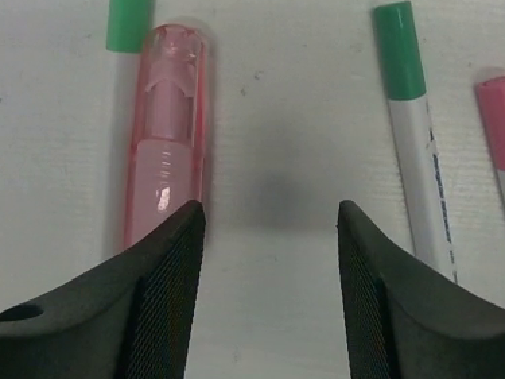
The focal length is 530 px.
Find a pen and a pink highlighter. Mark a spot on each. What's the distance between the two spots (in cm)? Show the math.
Pen: pixel (391, 19), depth ≈ 16.4 cm
Pink highlighter: pixel (170, 123), depth ≈ 17.3 cm
Offset in the image plane ≈ 7.8 cm
Depth offset = 17.3 - 16.4 = 0.9 cm
Straight-line distance = √(offset in the image plane² + depth offset²) = √(7.8² + 0.9²) = 7.9 cm
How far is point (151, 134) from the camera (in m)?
0.17
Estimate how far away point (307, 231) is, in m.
0.19
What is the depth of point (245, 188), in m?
0.19
